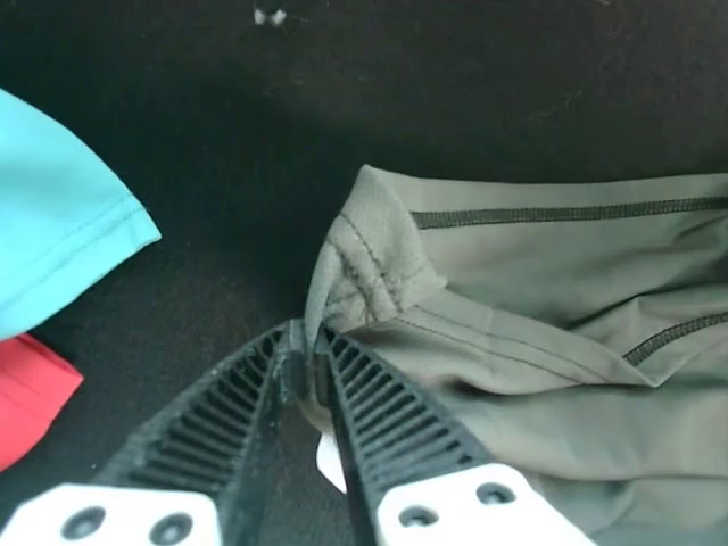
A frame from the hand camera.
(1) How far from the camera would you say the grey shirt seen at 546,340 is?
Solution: around 7.5 in
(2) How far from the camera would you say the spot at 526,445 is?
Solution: around 7.3 in
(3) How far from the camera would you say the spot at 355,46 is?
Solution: around 8.0 in
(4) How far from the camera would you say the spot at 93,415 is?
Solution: around 7.4 in
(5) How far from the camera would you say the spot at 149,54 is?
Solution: around 7.8 in
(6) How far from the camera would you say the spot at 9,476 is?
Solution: around 7.2 in
